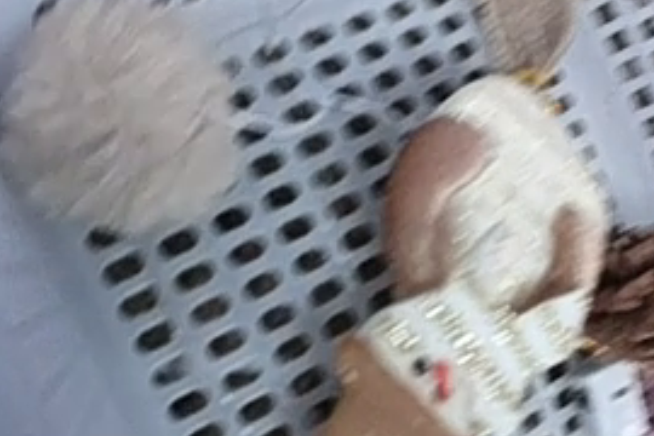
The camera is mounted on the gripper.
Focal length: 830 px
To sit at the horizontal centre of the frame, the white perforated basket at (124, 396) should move right.
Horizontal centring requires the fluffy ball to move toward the right.
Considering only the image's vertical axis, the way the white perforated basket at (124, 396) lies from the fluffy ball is down.
